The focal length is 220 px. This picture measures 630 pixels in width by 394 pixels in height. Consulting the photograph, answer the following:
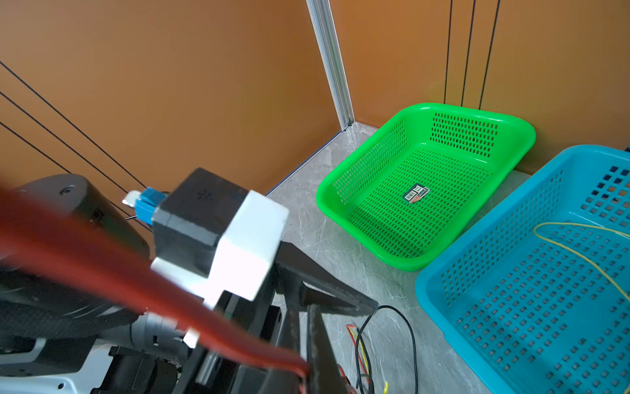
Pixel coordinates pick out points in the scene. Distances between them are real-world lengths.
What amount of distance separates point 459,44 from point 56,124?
0.801 m

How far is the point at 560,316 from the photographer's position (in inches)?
11.79

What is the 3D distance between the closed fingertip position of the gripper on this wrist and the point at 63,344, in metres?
0.194

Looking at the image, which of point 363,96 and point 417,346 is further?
point 363,96

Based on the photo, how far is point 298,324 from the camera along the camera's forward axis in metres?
0.083

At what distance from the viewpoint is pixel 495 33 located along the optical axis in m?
0.381

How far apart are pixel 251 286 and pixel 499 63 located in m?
0.546

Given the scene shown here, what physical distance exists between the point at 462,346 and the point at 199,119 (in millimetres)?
642

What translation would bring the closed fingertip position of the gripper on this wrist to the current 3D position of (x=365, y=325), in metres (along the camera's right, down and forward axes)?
(0.098, 0.161, 0.282)

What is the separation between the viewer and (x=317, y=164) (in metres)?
0.710

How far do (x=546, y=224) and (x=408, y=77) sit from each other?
399 millimetres

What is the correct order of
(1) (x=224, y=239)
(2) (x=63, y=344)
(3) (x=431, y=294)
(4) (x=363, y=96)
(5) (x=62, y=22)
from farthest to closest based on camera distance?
(4) (x=363, y=96) > (5) (x=62, y=22) > (3) (x=431, y=294) > (2) (x=63, y=344) > (1) (x=224, y=239)

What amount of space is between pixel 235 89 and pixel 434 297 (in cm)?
60.4

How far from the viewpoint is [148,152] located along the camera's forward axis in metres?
0.529

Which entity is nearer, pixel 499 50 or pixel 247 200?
pixel 247 200

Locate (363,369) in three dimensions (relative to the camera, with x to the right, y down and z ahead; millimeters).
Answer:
(85, 255, 341)

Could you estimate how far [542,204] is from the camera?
1.150 feet

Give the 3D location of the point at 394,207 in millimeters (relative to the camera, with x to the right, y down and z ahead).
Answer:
(196, 30, 503)

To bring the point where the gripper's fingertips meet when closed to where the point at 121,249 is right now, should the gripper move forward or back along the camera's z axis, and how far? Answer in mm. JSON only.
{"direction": "back", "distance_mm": 59}

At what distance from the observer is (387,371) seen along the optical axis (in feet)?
1.082

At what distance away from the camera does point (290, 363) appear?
6.4cm

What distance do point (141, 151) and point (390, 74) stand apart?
2.140 feet

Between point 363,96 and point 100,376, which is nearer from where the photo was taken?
point 100,376

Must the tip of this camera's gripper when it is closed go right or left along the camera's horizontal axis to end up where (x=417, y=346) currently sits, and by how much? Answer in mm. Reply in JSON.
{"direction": "right", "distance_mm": 166}

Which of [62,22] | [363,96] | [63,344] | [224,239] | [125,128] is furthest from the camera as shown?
[363,96]

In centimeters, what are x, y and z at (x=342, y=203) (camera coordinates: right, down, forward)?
(8.3, 2.5, 53.3)

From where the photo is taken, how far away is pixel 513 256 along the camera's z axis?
0.361m
